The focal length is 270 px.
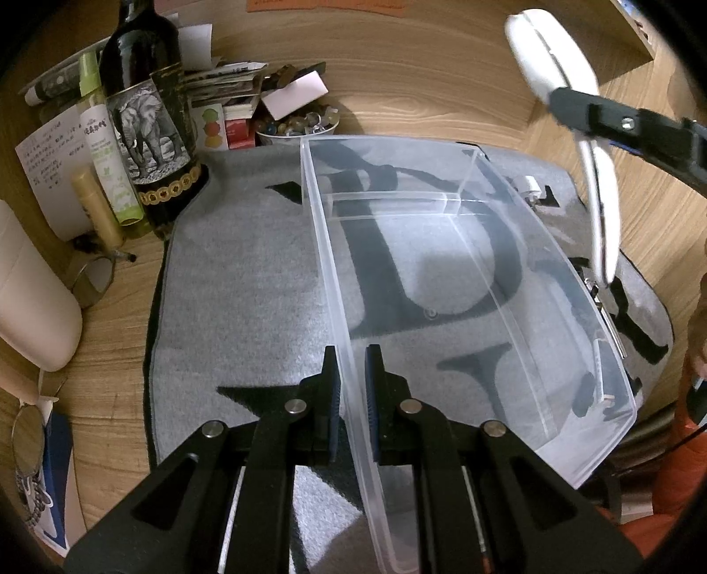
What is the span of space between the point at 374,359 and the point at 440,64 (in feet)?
1.46

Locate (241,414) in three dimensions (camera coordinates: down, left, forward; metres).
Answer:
(0.077, 0.068, 0.140)

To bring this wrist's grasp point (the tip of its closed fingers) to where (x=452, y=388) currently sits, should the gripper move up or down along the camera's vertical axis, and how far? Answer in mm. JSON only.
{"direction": "down", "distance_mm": 33}

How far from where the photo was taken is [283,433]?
2.51 inches

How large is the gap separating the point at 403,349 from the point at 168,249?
8.10 inches

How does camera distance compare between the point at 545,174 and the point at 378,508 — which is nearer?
the point at 378,508

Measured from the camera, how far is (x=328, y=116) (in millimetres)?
290

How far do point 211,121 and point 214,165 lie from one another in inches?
1.98

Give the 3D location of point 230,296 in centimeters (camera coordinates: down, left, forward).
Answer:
(0.7, 9.1, 18.6)

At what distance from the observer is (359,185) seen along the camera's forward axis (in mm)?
225

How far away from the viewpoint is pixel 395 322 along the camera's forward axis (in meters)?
0.19

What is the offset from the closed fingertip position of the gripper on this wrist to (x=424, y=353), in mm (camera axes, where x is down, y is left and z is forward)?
(10, -48, 46)

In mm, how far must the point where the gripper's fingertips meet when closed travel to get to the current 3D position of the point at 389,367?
48

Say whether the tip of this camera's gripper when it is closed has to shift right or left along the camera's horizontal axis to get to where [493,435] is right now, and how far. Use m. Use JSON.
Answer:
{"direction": "right", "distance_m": 0.039}

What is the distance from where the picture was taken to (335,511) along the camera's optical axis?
0.11 meters

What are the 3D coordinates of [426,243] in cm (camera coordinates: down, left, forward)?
(-3.9, -6.5, 23.6)

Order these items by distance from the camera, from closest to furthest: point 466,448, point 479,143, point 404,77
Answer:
point 466,448, point 404,77, point 479,143

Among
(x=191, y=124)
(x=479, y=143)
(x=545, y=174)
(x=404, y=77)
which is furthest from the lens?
(x=479, y=143)

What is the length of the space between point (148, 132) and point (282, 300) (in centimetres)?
17.2

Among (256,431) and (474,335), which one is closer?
(256,431)

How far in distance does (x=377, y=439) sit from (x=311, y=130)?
0.31 meters

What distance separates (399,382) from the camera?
93mm

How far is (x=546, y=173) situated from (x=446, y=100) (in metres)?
0.22

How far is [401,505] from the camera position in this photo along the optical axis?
0.383 feet

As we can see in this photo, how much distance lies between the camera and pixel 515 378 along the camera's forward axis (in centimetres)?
16.9

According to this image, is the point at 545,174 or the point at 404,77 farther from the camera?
the point at 545,174

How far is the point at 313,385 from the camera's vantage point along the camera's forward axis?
8.8 centimetres
